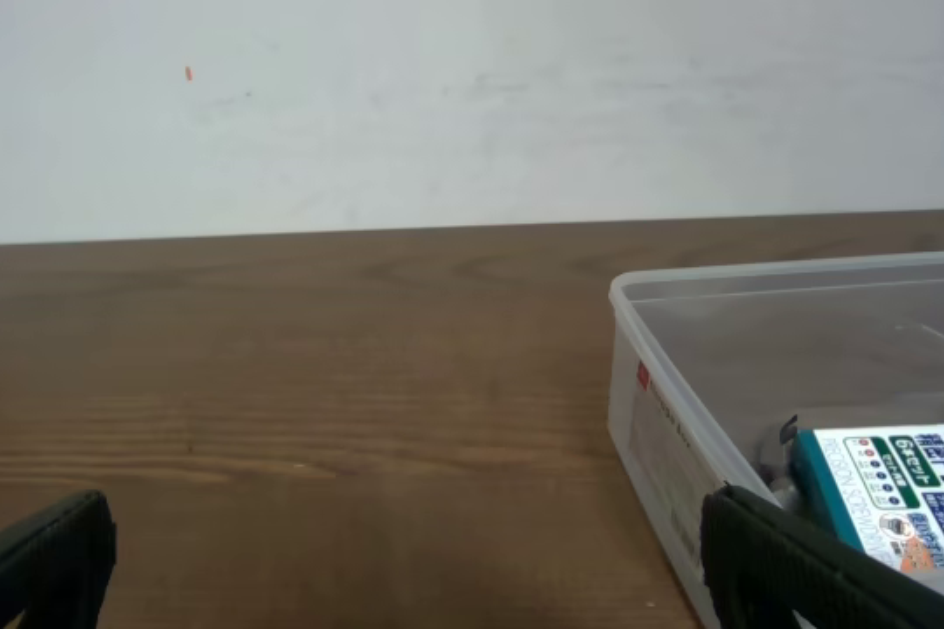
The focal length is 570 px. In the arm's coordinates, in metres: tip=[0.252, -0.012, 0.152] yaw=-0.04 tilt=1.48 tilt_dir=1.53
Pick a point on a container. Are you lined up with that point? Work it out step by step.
Container: at (832, 341)
Going straight down, the gripper lands: below the image
Gap right in the image ≈ 0.240 m
Gap up in the image ≈ 0.211 m
Image right, in the arm's axes = (cos(yaw), sin(yaw)) = (cos(-0.04), sin(-0.04)) = (0.999, -0.040)
Image up, in the arm's axes = (-sin(yaw), cos(yaw)) = (0.040, 0.999)
Move = gap right · image right + gap up · image up = 0.240 · (0.999, -0.040) + 0.211 · (0.040, 0.999) = (0.248, 0.201) m
Target = tip + move = (0.252, -0.012) + (0.248, 0.201) = (0.500, 0.189) m
Length of the move = √(0.248² + 0.201²) = 0.319 m
Lined up (within 0.02 m)? 0.319 ≥ 0.02, so no
